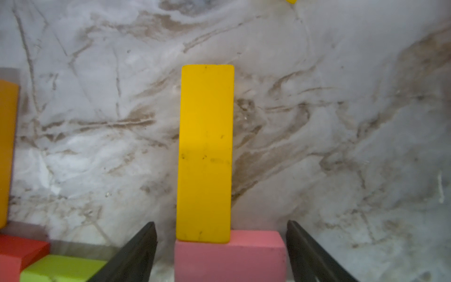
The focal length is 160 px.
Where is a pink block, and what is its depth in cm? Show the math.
Location: (248, 260)
Edge pixels: (174, 256), (285, 256)
Apparent span = 285 - 174 = 111 px
Real span ~ 6.0 cm
Distance = focal length * real span / apparent span = 160 * 6.0 / 111 = 8.6 cm
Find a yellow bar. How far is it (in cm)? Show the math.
Location: (204, 190)
Edge pixels: (179, 152), (232, 154)
Apparent span = sqrt((232 - 179)**2 + (154 - 152)**2) = 53 px
Real span ~ 2.9 cm
Distance = focal length * real span / apparent span = 160 * 2.9 / 53 = 8.8 cm
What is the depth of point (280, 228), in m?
0.10
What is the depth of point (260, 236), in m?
0.09
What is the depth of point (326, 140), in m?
0.10
